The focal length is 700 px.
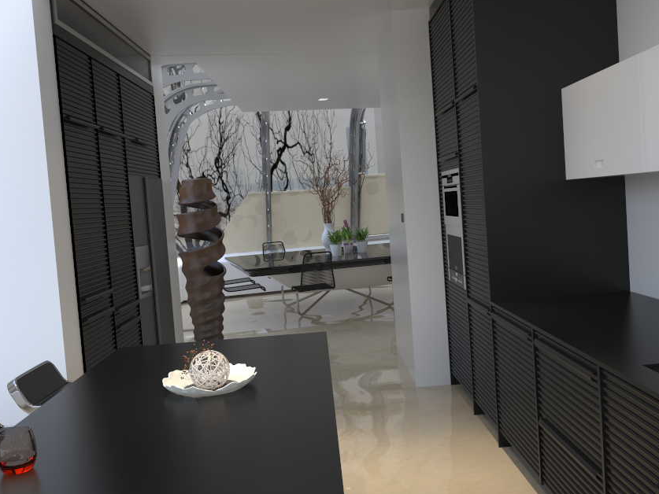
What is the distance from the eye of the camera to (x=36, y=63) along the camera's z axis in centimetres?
376

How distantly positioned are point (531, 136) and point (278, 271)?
16.5 ft

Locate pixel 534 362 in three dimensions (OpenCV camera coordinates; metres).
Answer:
(0.95, 0.54, 3.24)

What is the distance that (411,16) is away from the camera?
5269mm

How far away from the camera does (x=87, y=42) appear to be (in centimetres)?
453

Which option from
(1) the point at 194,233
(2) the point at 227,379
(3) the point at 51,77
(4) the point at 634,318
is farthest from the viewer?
(1) the point at 194,233

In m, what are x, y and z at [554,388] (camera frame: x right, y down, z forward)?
(0.98, 0.61, 3.02)

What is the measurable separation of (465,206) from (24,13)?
2796 mm

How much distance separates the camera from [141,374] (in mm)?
2794

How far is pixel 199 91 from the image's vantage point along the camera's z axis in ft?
33.7

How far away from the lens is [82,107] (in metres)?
4.41

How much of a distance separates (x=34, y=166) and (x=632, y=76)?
3.04m

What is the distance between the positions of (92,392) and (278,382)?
2.24 ft

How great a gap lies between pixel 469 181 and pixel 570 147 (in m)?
0.68

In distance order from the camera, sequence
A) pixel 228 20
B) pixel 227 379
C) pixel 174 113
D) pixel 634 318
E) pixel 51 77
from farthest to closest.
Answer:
pixel 174 113, pixel 228 20, pixel 51 77, pixel 634 318, pixel 227 379

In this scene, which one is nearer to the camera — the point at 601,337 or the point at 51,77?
the point at 601,337

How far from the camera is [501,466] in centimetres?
376

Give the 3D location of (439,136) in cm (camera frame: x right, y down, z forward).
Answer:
(83, -83, 522)

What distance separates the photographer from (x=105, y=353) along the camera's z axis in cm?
454

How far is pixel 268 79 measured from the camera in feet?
25.6

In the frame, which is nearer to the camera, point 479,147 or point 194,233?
point 479,147

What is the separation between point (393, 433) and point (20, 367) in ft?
7.32
